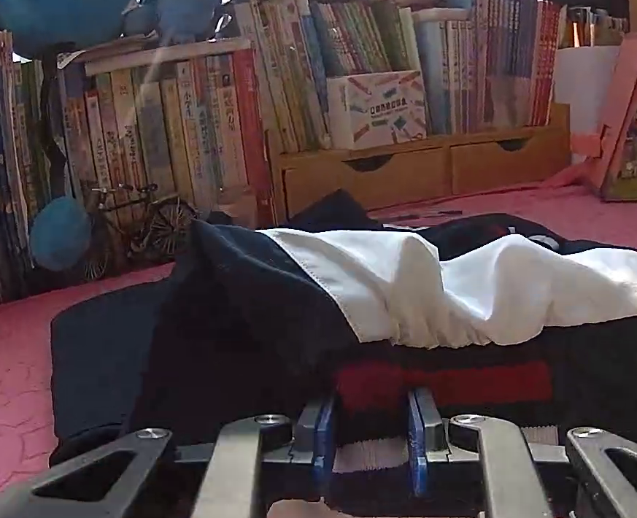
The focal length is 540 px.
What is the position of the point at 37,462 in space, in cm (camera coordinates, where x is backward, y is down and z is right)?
(-28.3, 12.1, -17.3)

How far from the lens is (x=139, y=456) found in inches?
3.33

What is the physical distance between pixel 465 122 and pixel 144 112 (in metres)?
0.41

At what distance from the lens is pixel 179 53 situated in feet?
1.83

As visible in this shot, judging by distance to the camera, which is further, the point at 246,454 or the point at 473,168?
the point at 473,168

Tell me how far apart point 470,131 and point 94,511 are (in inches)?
28.13

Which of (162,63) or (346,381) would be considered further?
(162,63)

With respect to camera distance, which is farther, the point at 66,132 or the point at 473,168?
the point at 473,168

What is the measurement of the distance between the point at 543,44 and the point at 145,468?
812mm

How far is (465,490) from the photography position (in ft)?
0.29

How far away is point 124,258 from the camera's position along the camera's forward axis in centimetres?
57.8

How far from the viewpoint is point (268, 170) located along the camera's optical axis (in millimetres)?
627

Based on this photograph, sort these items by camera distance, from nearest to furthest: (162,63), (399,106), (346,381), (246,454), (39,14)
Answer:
(246,454) < (346,381) < (39,14) < (162,63) < (399,106)

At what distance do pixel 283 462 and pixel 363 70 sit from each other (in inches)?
25.53

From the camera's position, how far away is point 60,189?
1.732ft

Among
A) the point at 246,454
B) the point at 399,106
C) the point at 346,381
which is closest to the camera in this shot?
the point at 246,454

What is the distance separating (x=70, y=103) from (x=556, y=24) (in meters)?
0.68

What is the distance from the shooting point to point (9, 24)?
47.3 centimetres

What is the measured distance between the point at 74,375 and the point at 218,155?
35.5cm

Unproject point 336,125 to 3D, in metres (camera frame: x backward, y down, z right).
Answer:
(-0.654, -0.162, 0.021)

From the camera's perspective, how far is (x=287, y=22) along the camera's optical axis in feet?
2.05

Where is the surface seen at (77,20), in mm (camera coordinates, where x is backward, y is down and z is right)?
(-500, -249, -260)

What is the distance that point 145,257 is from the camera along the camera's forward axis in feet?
1.94
